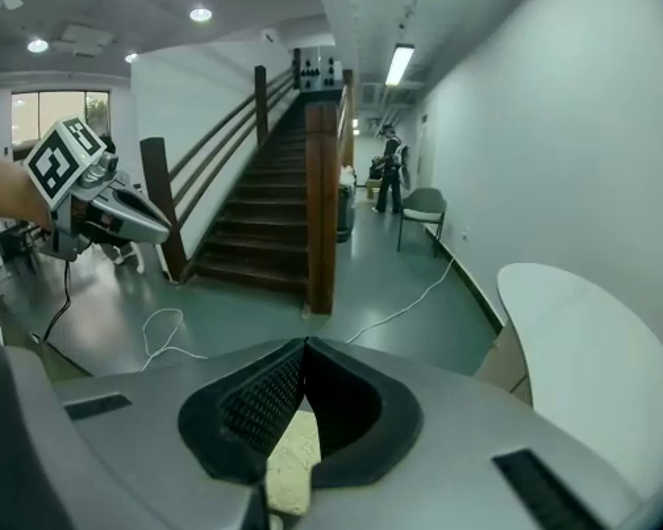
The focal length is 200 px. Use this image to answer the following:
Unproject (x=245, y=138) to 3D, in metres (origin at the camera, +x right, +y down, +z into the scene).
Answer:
(-1.111, -1.661, 2.147)

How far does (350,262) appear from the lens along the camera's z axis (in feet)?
6.478

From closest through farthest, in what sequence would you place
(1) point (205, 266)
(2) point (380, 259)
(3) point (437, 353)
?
(3) point (437, 353), (1) point (205, 266), (2) point (380, 259)

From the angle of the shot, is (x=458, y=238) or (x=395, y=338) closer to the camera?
(x=395, y=338)

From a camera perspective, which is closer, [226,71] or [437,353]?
[437,353]

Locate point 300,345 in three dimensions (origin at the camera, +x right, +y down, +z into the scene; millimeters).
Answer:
(-16, 43, 103)

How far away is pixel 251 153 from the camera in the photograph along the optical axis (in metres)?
2.333

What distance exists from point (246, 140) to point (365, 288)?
2385 millimetres

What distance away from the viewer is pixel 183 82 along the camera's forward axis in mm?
1072

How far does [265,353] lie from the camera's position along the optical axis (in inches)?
3.50

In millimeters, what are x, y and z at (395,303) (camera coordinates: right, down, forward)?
(475, 286, 1473)

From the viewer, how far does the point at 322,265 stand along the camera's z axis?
1.172m

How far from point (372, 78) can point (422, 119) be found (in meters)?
1.058

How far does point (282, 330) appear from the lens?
3.919ft

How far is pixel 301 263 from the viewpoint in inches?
61.71

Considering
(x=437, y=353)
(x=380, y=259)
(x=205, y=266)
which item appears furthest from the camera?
(x=380, y=259)

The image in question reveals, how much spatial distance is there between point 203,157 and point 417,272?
2.395 m

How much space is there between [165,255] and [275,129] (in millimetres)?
2708

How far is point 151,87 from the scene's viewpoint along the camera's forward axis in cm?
82.1

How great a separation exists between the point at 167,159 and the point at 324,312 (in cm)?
177.1

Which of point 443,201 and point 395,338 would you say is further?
point 443,201

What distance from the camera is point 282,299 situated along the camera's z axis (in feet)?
4.734

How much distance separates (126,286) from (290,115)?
378.7cm
